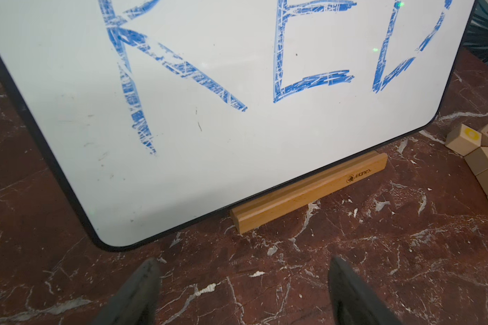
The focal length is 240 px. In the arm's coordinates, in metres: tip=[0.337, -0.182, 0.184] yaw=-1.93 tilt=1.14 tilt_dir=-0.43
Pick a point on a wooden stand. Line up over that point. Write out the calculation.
Wooden stand: pixel (272, 206)
Where the gripper would land: (218, 303)
Error right in the picture ~ 0.045 m
Error up in the picture ~ 0.069 m
Picture right, in the arm's axes = (cos(yaw), sin(yaw)) = (cos(-1.93), sin(-1.93)) = (-0.352, -0.936)
Picture up, in the arm's axes = (-sin(yaw), cos(yaw)) = (0.936, -0.352)
Move = error right * picture right + error up * picture up = 0.045 * (-0.352, -0.936) + 0.069 * (0.936, -0.352) = (0.049, -0.066) m
Target = tip + move = (0.337, -0.182) + (0.049, -0.066) = (0.386, -0.248) m
Distance to move = sqrt(0.049**2 + (-0.066)**2) = 0.082 m
Already lined up (within 0.02 m)? 0.082 >= 0.02, so no
